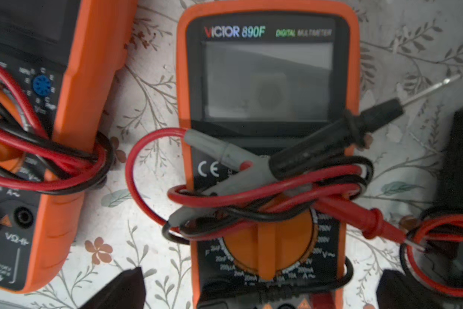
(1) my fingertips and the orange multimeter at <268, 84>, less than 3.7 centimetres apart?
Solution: no
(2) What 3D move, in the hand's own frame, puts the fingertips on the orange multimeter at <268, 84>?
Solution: right by 0.2 centimetres, up by 5.5 centimetres, forward by 6.0 centimetres
